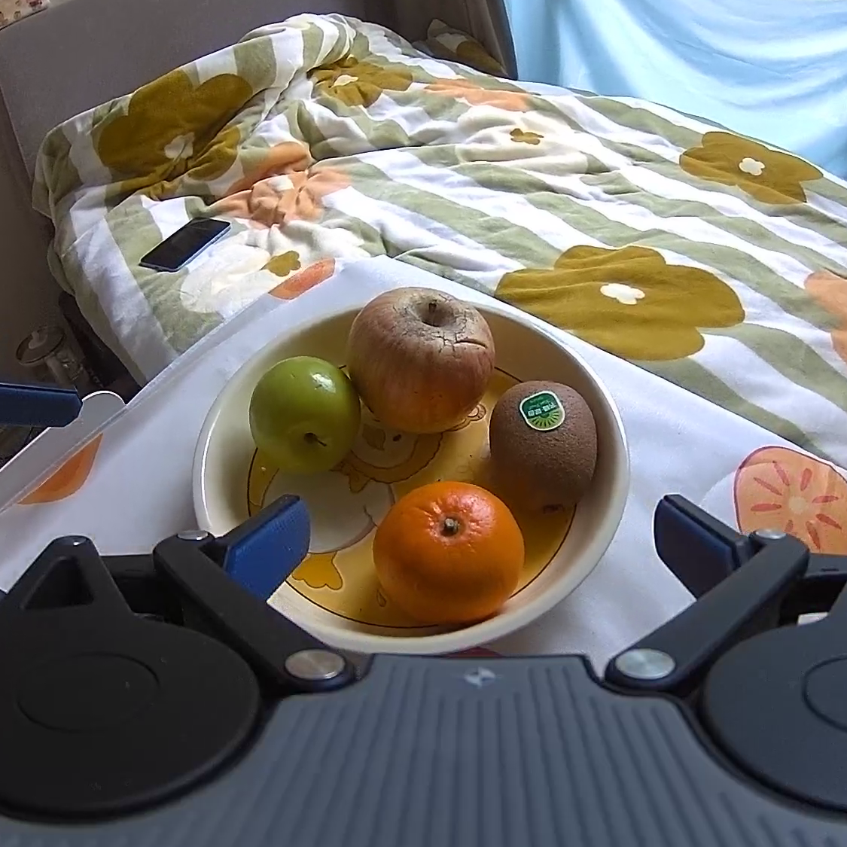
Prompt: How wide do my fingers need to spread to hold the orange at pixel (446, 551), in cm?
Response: The orange at pixel (446, 551): about 5.9 cm.

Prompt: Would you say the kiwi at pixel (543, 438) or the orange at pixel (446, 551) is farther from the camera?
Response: I'd go with the kiwi.

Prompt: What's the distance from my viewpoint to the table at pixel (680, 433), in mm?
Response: Looks like 296 mm.

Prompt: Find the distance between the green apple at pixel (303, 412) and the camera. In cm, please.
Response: Around 24.0 cm.

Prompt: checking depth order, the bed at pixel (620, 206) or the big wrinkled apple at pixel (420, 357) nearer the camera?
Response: The big wrinkled apple, by the look of it.

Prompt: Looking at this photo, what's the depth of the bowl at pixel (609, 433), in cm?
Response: About 25.3 cm from the camera.

